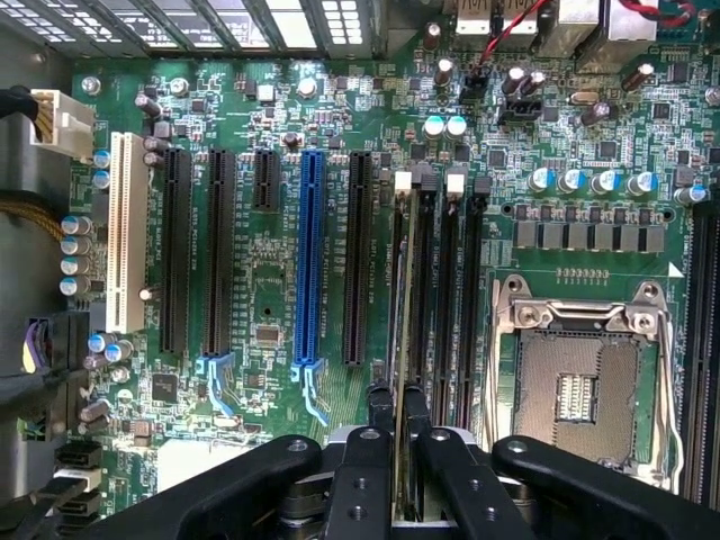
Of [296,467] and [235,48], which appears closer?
[296,467]

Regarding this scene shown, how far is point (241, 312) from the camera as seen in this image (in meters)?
0.200

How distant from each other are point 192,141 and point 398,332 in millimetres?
126

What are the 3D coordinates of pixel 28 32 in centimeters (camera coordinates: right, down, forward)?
(-13.6, -10.0, 18.0)

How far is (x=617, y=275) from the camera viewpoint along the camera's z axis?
0.186 metres

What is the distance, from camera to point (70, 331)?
0.193 metres

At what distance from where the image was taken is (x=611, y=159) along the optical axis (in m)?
0.185

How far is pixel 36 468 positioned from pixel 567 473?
22.4 centimetres

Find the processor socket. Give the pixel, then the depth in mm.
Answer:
(579, 384), 187 mm

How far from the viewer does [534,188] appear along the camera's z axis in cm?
18.5

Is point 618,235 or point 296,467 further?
point 618,235

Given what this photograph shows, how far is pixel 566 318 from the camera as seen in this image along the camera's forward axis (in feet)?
0.610

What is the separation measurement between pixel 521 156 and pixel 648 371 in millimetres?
106

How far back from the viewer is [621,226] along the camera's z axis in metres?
0.180

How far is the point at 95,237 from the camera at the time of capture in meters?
0.202

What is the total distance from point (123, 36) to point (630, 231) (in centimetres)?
22.4

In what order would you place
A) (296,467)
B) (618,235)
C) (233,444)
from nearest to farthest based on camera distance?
(296,467) → (618,235) → (233,444)

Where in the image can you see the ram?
(410, 279)

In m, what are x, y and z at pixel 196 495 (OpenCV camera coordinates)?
(-0.030, 0.041, 0.082)
